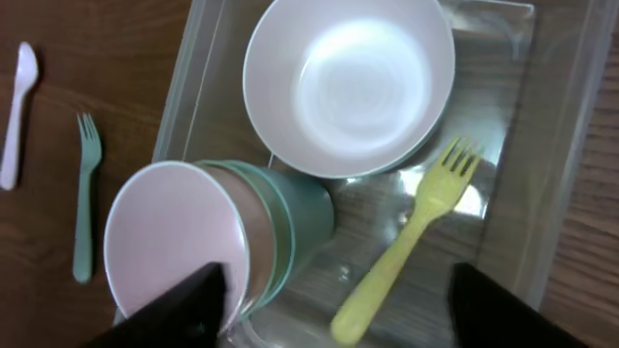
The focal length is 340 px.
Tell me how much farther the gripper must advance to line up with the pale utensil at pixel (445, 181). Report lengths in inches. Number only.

4.7

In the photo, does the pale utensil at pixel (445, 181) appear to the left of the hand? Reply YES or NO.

NO.

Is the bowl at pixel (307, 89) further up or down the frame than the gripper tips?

Up.

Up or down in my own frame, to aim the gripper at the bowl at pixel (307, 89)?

up

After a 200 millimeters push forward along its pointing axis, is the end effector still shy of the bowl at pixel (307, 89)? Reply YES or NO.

NO.

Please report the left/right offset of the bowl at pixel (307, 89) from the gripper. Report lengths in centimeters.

left: 1.7

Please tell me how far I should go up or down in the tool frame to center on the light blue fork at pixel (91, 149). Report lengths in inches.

down: 2.3

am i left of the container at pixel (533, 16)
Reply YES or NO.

YES.

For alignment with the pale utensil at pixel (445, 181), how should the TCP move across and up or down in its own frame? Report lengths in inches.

right: 2.8, down: 1.3

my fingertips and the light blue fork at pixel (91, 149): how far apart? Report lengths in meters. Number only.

0.332

